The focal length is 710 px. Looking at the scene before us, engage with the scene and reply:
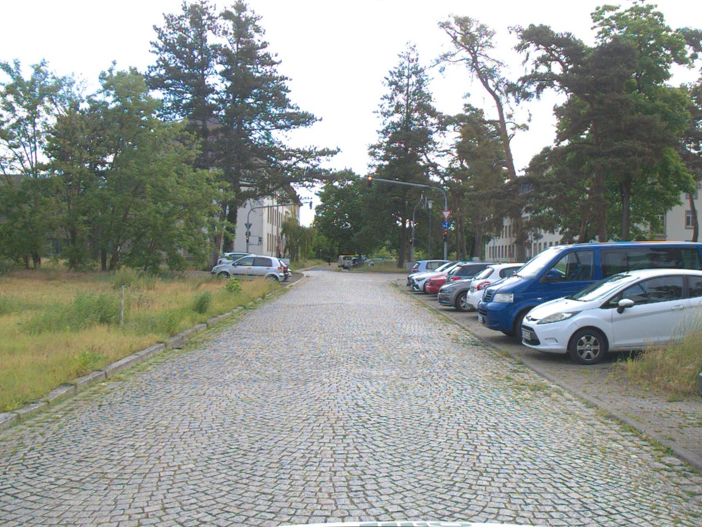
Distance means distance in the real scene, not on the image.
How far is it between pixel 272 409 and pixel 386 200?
71.1m

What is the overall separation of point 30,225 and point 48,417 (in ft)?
95.1

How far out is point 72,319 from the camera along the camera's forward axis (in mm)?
12915

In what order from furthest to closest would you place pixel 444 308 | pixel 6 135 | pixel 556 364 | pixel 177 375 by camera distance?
pixel 6 135 → pixel 444 308 → pixel 556 364 → pixel 177 375

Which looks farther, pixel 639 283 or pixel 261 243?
pixel 261 243

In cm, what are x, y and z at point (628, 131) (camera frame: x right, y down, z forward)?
(1540, -697, 3878)

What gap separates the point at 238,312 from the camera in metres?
20.3

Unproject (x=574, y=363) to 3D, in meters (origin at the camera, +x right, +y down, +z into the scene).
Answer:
(3.64, 1.55, 11.38)

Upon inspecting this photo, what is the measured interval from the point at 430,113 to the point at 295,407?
239ft

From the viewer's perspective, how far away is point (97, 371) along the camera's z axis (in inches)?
372

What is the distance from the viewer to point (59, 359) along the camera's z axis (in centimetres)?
959

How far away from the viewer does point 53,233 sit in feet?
112

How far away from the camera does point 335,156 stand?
58996mm

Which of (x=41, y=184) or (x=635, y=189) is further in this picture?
(x=635, y=189)

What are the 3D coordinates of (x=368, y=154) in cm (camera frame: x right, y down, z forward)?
(198, -1165, 7942)

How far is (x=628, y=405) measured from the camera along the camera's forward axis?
8029 mm

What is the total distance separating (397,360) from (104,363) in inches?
167

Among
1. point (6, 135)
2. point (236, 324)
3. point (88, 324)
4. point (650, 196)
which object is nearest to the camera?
point (88, 324)

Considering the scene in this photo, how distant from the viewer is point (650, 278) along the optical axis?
11553mm

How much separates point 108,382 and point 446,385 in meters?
4.37

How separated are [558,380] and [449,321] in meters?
9.09

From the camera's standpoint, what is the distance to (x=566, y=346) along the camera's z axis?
449 inches

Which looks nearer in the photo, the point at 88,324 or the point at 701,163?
the point at 88,324
